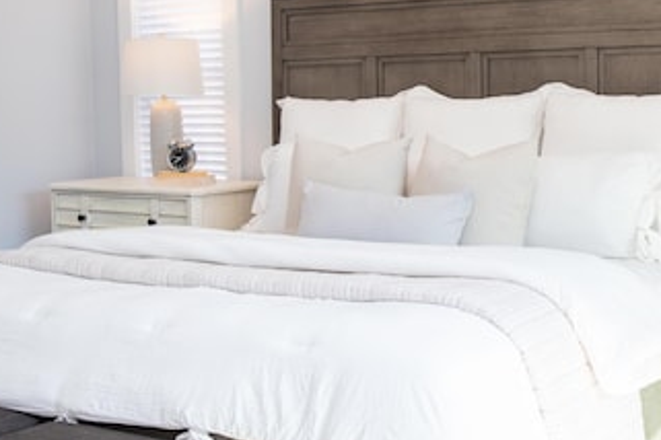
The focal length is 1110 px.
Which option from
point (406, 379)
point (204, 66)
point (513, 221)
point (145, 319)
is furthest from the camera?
point (204, 66)

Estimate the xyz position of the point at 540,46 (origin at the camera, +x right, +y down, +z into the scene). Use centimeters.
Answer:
(83, -69, 430)

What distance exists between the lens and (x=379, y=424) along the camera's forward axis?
7.33 feet

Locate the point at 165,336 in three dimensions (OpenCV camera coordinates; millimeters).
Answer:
(-380, 270, 2632)

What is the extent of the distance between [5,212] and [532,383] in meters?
3.57

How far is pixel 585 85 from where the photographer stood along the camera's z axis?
166 inches

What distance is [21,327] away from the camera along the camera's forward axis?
285 cm

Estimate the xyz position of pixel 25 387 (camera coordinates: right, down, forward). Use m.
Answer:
(-0.72, 0.40, 2.74)

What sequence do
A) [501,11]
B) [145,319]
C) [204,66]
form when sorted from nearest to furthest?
[145,319] → [501,11] → [204,66]

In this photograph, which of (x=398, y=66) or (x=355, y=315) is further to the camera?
(x=398, y=66)

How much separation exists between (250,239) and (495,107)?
123cm

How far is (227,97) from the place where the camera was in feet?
17.3

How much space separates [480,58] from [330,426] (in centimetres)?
249

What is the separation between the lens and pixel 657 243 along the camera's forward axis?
348 cm

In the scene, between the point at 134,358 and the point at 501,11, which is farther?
the point at 501,11

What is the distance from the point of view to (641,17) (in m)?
4.07

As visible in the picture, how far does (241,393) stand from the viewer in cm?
243

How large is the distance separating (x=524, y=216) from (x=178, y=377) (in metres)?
1.44

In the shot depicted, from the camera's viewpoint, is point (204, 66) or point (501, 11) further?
point (204, 66)

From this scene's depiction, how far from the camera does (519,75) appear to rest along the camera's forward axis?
14.3 feet

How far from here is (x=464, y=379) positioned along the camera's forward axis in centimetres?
227

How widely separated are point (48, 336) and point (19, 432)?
0.35m

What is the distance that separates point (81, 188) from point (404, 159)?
177 cm
